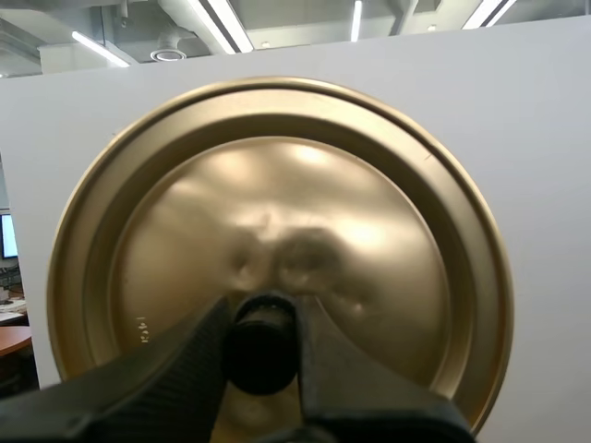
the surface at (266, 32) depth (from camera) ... 3810mm
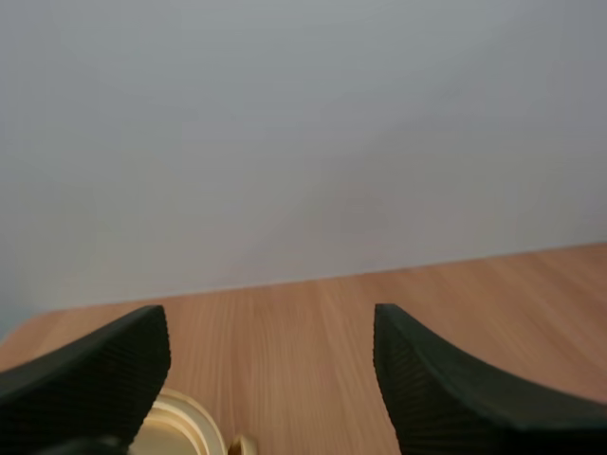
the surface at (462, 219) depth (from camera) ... 615mm
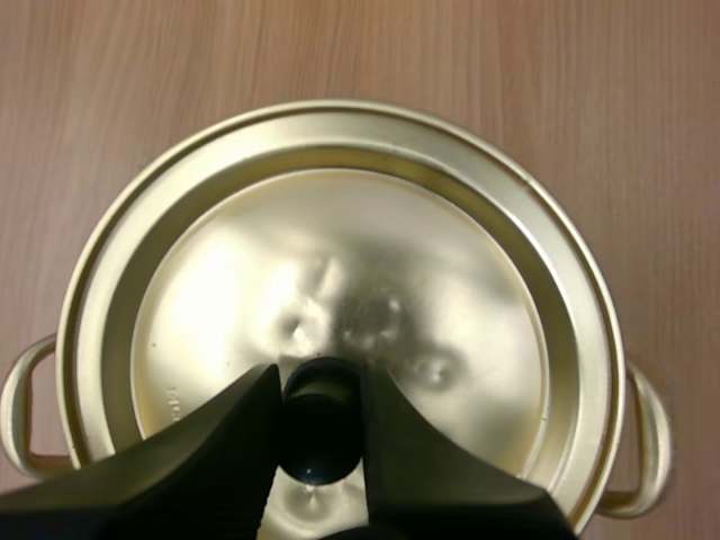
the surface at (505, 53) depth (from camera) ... 241mm
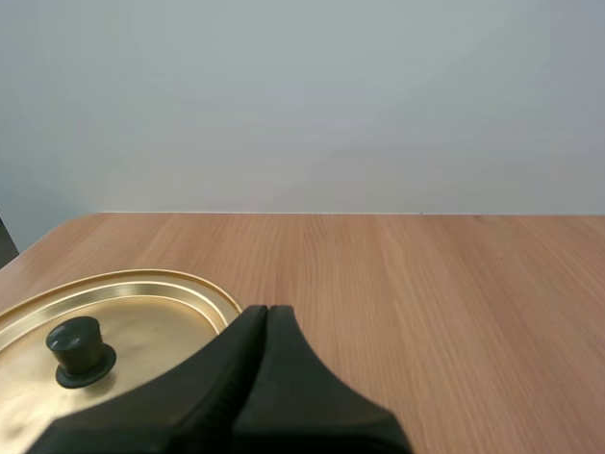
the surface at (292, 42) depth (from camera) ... 401mm
